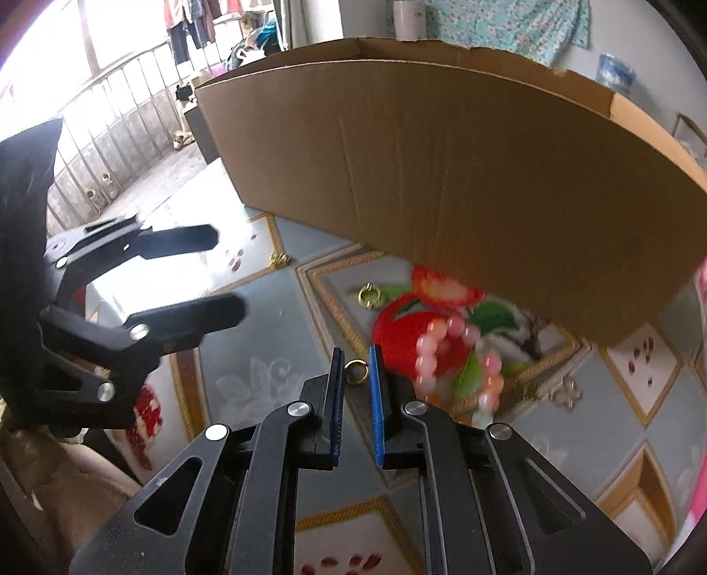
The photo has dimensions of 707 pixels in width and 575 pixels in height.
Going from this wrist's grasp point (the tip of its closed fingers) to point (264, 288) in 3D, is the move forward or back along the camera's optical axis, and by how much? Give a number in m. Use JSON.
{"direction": "forward", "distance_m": 0.033}

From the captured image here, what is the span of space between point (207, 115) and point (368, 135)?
115 mm

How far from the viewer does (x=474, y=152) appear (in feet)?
0.25

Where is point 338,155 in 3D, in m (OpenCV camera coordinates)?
(-0.010, -0.061, 0.111)

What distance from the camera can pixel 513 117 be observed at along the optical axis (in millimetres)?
59

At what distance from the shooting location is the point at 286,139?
0.12 meters

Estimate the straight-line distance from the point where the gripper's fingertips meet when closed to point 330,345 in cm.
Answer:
2.1

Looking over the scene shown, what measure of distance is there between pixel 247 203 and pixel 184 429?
169 mm

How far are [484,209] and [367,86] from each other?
0.206 ft

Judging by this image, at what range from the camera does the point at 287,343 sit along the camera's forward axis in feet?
0.46

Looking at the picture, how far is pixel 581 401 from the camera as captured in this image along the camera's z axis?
0.330ft

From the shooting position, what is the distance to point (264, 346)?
14.0 cm

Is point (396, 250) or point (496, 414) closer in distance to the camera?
point (496, 414)

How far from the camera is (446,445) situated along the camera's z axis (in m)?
0.06

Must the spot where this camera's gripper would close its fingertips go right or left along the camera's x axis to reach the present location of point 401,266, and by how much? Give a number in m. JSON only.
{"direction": "right", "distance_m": 0.023}

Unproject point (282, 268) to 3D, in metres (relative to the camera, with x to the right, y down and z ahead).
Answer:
(-0.050, -0.015, 0.169)

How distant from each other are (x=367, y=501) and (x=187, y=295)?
170 millimetres

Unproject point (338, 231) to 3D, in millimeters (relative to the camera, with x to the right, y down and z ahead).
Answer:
(-14, -37, 164)

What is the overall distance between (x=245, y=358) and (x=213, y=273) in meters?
0.07

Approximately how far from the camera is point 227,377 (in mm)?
131

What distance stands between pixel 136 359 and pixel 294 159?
0.387 ft

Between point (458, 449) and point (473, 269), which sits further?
point (473, 269)

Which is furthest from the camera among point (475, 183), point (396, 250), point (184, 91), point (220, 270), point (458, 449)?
point (184, 91)

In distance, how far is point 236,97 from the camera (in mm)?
103

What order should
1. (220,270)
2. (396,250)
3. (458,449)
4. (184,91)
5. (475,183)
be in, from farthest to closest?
(184,91)
(220,270)
(396,250)
(475,183)
(458,449)

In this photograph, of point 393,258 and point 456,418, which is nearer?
point 456,418

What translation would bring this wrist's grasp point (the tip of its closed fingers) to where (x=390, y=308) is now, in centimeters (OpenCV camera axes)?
(1.5, -2.8, 1.4)
